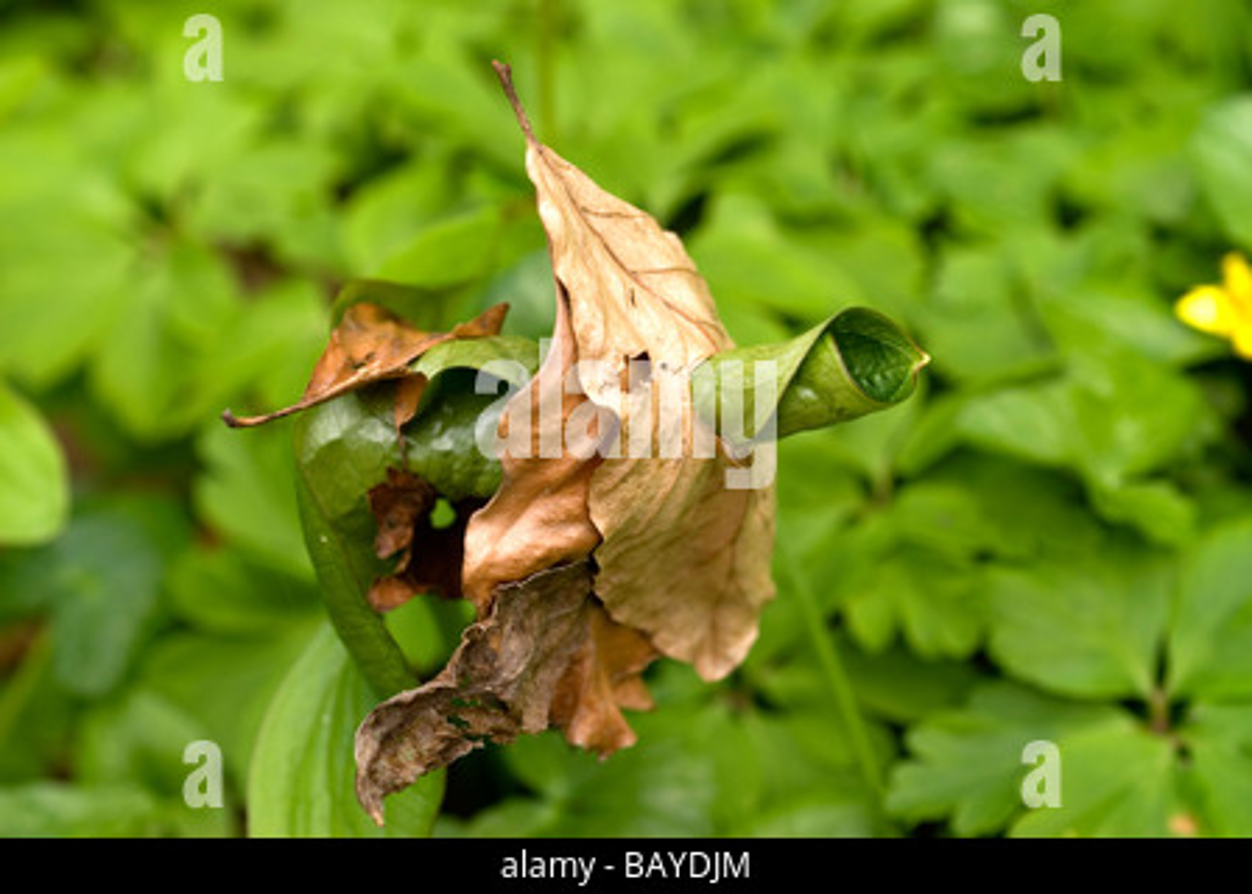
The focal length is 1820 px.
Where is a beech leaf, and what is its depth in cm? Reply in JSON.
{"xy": [510, 685], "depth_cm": 24.2}
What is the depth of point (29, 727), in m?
0.40
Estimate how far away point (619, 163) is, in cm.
40.6
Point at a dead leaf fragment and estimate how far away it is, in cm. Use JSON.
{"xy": [655, 504], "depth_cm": 24.1}
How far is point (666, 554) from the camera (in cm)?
25.4
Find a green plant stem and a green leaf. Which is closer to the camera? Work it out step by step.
Green plant stem: at (839, 685), depth ≈ 31.2 cm
Green leaf: at (350, 523), depth ≈ 25.0 cm
Depths: 25.0 < 31.2
Answer: green leaf
